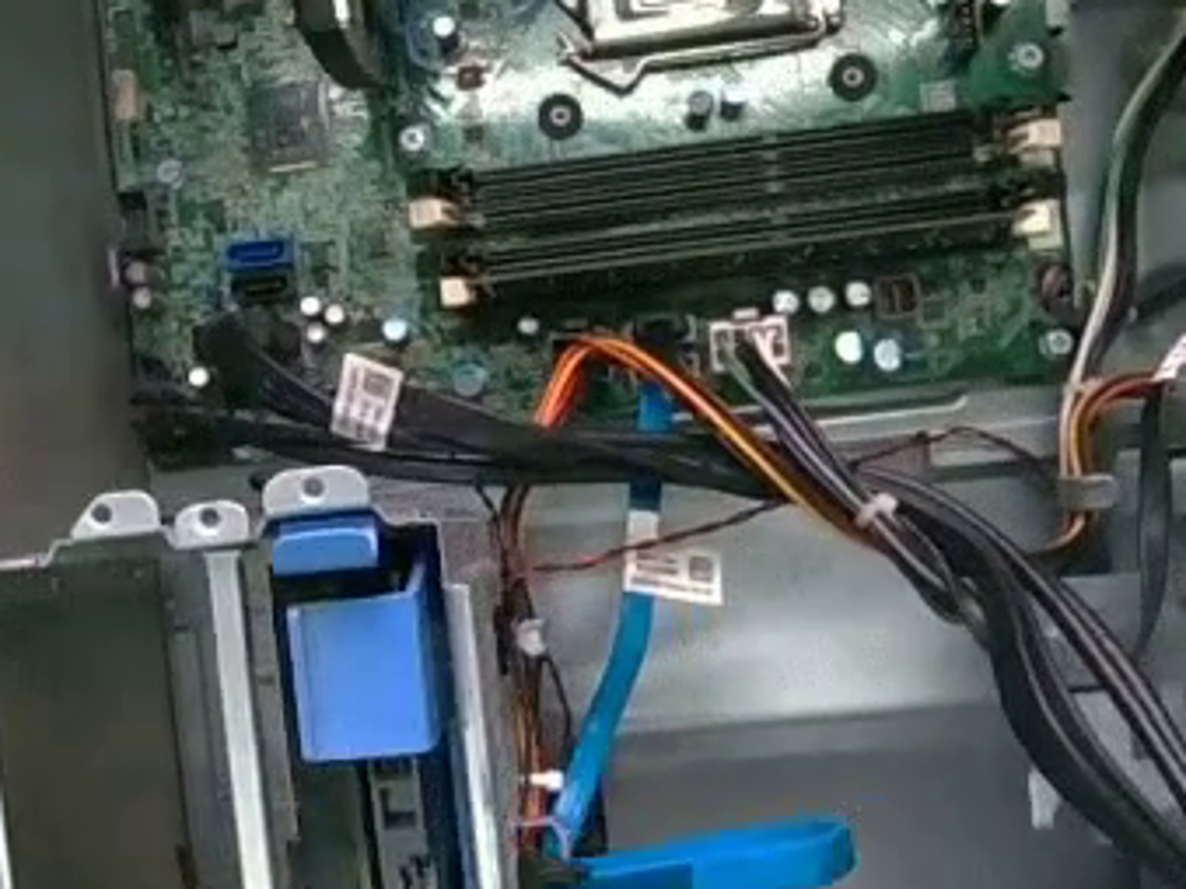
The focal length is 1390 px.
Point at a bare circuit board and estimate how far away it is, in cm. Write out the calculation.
Position in the image: (540, 12)
Edges: (106, 45), (1058, 45)
Apparent size = 1058 - 106 = 952 px
Real size ≈ 24.8 cm
Depth = focal length × real size / apparent size = 1390 × 24.8 / 952 = 36.2 cm
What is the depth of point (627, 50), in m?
0.36
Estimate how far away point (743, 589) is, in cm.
37.8
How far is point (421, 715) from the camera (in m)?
0.23
